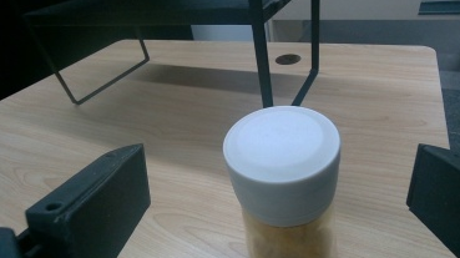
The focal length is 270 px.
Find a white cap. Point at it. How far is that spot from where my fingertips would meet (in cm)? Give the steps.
Where the fingertips would meet: pixel (275, 150), depth ≈ 11.2 cm
White cap: pixel (282, 141), depth ≈ 17.5 cm
Forward = object depth − fingertip depth = 17.5 − 11.2 = 6.3 cm
Right of the fingertips ≈ 0.9 cm
Down from the fingertips ≈ -0.2 cm
Straight-line distance = √(forward² + right² + down²) = √(6.3² + 0.9² + (-0.2)²) = 6.4 cm
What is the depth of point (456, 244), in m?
0.077
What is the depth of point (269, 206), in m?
0.165
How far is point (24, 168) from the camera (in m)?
0.464
